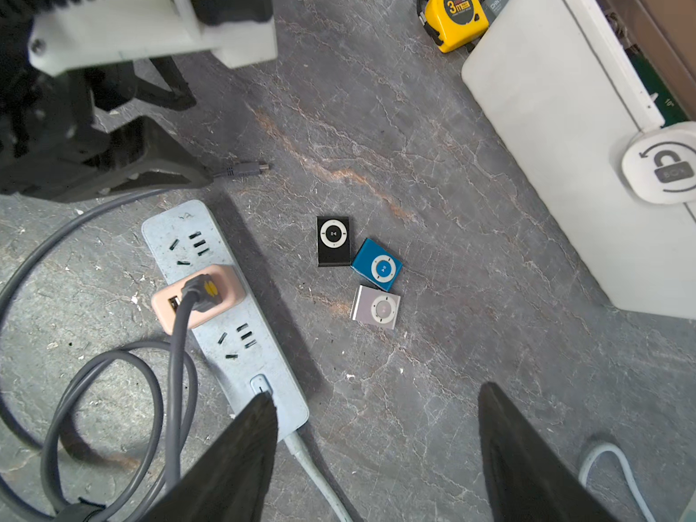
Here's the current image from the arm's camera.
Input: Operator question: is the yellow tape measure at column 458, row 16 on the right of the gripper? (Y/N)
Output: Y.
Input: lateral delta fingertips to the power strip at column 181, row 232
(Unit: cm)
Output: 13.6 left
Input: What distance lies between the pink charger at column 222, row 292 and the tips of the gripper in cm?
Output: 12.2
